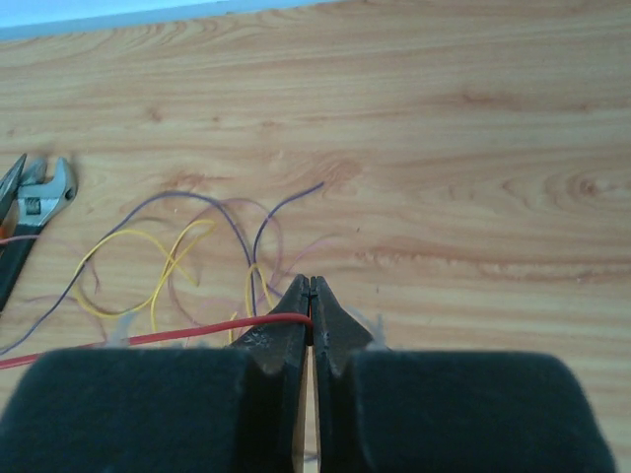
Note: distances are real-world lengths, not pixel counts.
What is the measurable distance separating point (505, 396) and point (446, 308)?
222 mm

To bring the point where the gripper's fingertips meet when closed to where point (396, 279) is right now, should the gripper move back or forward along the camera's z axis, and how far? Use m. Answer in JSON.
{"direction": "forward", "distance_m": 0.100}

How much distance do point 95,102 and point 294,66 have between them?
18.2cm

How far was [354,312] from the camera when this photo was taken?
0.252 metres

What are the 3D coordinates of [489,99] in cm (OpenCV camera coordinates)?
(12.0, -9.1, 25.7)

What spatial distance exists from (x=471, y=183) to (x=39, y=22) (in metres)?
0.430

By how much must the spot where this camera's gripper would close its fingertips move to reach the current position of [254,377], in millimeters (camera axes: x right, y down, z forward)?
(1, -5, -111)

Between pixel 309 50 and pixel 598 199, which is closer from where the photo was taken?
pixel 598 199

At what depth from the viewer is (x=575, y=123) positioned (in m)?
0.242

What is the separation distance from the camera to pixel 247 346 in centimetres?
7.8

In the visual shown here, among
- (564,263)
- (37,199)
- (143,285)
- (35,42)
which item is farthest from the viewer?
(35,42)

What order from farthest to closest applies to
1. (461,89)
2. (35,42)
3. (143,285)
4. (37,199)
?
1. (35,42)
2. (37,199)
3. (143,285)
4. (461,89)

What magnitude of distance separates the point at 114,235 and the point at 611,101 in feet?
1.189

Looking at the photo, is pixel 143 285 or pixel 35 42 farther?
pixel 35 42

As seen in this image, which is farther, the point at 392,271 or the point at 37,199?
the point at 37,199

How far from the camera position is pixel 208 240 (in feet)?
0.934

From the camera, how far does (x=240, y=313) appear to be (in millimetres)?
269

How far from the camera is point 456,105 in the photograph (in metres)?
0.262

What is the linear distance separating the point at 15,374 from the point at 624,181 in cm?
45.5

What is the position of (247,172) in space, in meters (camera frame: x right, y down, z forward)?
(-0.049, -0.046, 0.288)

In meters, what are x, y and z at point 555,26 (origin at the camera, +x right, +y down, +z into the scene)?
(0.164, -0.141, 0.256)

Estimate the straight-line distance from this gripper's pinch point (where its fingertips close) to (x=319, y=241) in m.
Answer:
0.118

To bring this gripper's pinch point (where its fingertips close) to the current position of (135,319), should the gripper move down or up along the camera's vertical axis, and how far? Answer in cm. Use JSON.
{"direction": "down", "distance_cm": 4.5}

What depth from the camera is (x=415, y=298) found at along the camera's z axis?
0.245 m

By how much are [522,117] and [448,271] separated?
113 millimetres

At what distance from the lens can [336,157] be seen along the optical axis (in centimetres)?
27.4

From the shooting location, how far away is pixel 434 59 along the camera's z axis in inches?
10.69
